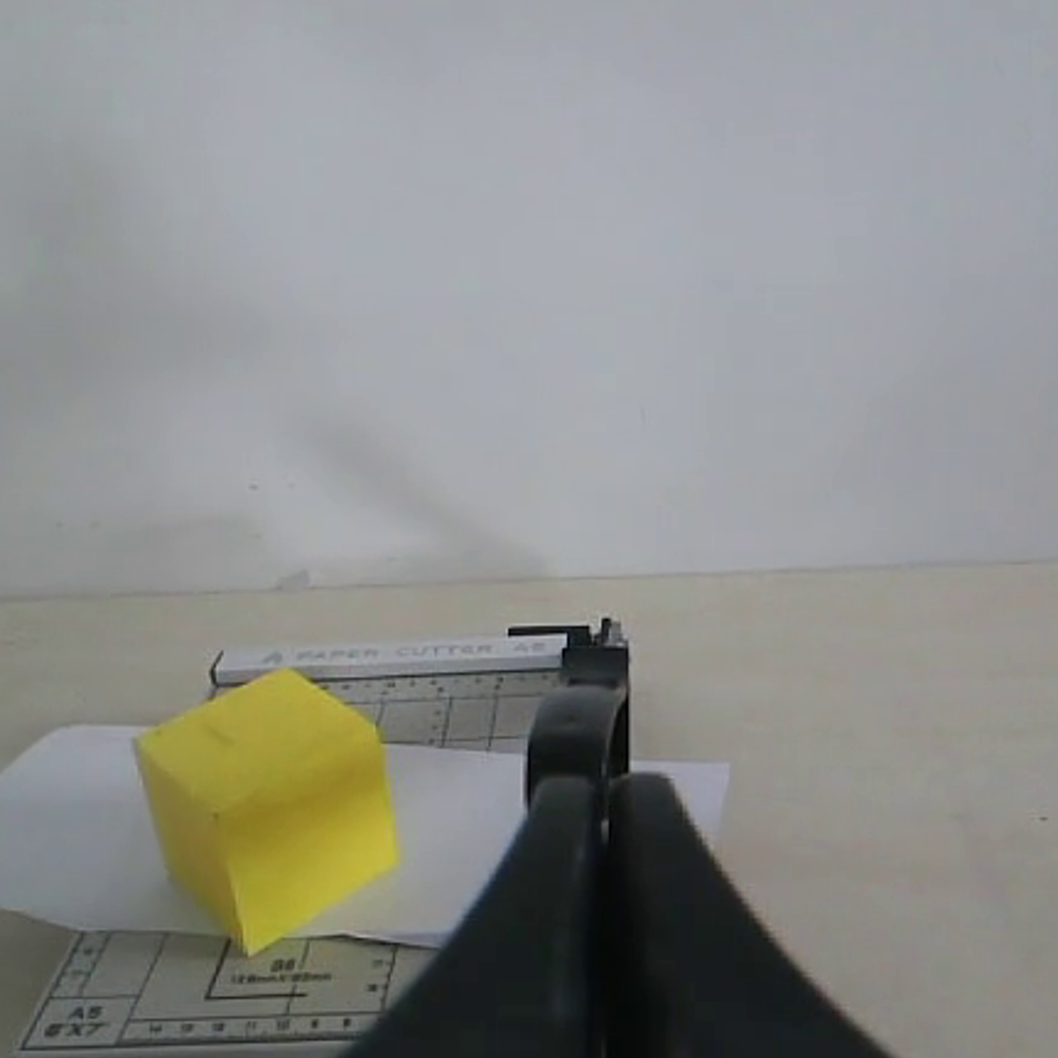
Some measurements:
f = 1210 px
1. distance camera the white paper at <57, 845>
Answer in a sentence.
From where the picture was taken, the white paper at <57, 845> is about 47.1 cm away.
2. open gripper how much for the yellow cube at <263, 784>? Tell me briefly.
In reality, the yellow cube at <263, 784> is 9.1 cm wide.
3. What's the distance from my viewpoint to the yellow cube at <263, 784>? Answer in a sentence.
From the lens, the yellow cube at <263, 784> is about 40.0 cm away.
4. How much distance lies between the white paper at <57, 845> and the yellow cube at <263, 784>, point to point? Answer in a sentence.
The direct distance between the white paper at <57, 845> and the yellow cube at <263, 784> works out to 12.7 cm.
